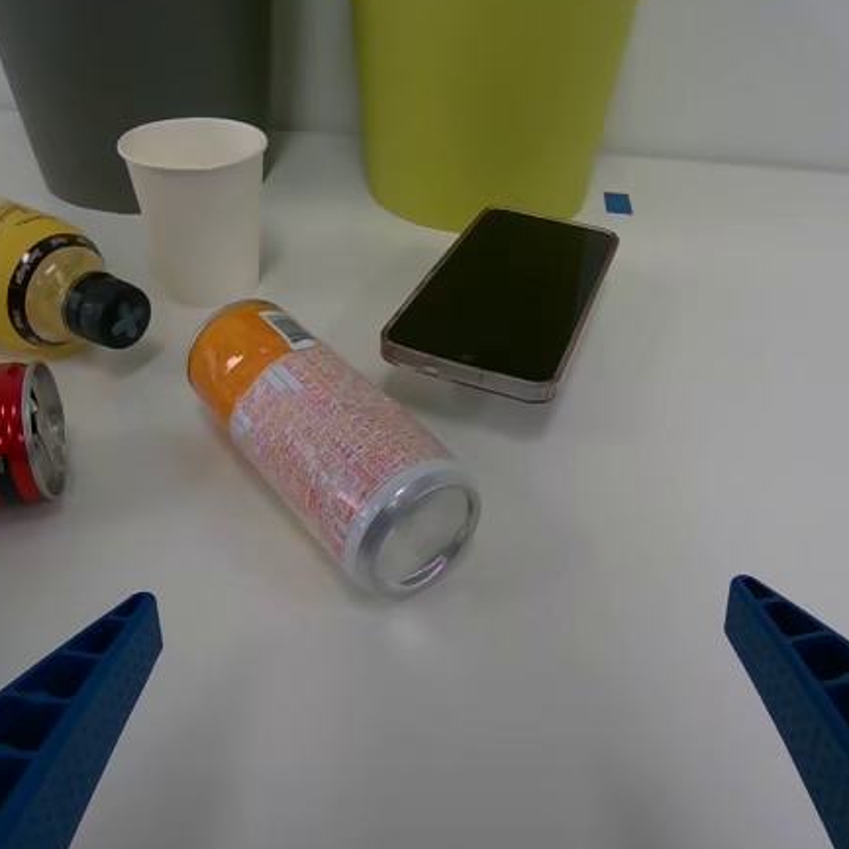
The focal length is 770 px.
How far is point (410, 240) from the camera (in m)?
0.494
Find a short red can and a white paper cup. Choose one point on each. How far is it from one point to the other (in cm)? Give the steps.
Short red can: pixel (20, 424), depth ≈ 26.8 cm
White paper cup: pixel (200, 197), depth ≈ 36.8 cm
Difference in the image plane ≈ 10.9 cm
Depth difference = 36.8 − 26.8 = 10.0 cm
Distance = √(difference in the image plane² + depth difference²) = √(10.9² + 10.0²) = 14.8 cm
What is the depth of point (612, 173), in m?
0.607
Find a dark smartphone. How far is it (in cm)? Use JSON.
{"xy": [506, 300], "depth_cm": 36.0}
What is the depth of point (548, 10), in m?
0.416
